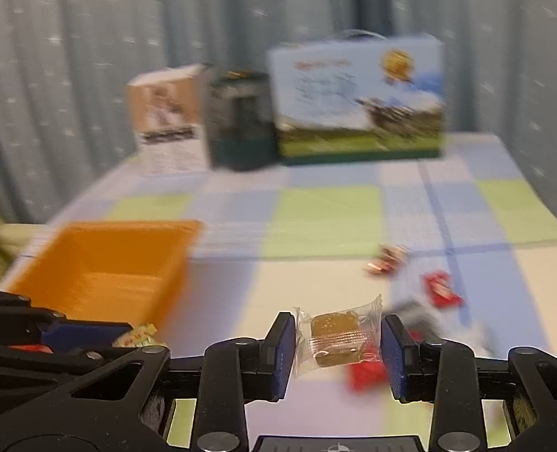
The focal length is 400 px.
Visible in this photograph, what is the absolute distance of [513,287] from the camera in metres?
0.368

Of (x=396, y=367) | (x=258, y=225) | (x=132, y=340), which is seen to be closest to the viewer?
(x=396, y=367)

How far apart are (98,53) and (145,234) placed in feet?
2.259

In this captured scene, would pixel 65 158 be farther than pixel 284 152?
Yes

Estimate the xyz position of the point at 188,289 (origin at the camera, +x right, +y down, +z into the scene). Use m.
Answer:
(-0.104, 0.072, 0.463)

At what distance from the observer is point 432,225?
48.9cm

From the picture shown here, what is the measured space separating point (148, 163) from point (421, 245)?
534 millimetres

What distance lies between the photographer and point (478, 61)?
28.28 inches

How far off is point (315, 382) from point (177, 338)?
0.495ft

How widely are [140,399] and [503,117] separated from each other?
0.900 meters

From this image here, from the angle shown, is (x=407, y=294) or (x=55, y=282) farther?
(x=55, y=282)

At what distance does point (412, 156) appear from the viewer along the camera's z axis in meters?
0.658

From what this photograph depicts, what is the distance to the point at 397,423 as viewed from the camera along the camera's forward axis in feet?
0.903

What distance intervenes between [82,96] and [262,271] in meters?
0.829

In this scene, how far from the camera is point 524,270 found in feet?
1.266

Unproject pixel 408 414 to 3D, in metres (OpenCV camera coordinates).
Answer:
(0.096, 0.145, 0.280)

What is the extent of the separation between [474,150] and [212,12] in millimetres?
619

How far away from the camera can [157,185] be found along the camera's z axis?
0.736 meters

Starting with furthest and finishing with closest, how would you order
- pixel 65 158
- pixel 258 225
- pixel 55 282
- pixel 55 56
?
pixel 65 158 > pixel 55 56 > pixel 258 225 > pixel 55 282

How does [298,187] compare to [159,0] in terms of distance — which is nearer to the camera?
[298,187]

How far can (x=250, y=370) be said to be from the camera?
94mm

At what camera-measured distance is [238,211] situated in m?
0.599

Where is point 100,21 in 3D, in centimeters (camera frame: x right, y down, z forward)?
(-45.4, -49.4, 85.8)
